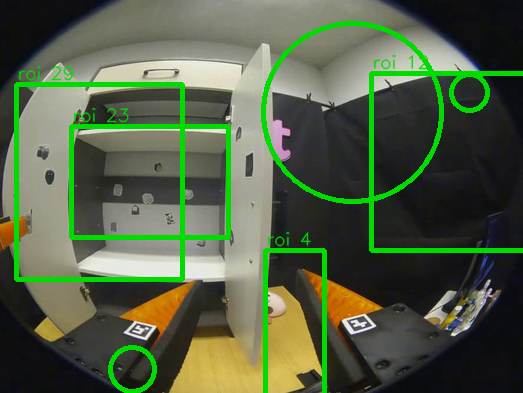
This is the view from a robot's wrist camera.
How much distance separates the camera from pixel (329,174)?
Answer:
50.0 inches.
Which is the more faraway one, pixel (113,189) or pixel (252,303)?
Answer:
Pixel (113,189).
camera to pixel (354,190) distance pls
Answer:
46.7 inches.
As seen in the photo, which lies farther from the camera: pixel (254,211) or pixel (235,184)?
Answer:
Pixel (235,184).
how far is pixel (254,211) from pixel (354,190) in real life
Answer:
44.1 inches.
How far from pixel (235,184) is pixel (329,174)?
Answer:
40.6 inches.
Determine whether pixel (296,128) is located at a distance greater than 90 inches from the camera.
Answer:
Nope.
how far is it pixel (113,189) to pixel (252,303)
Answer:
30.1 inches.
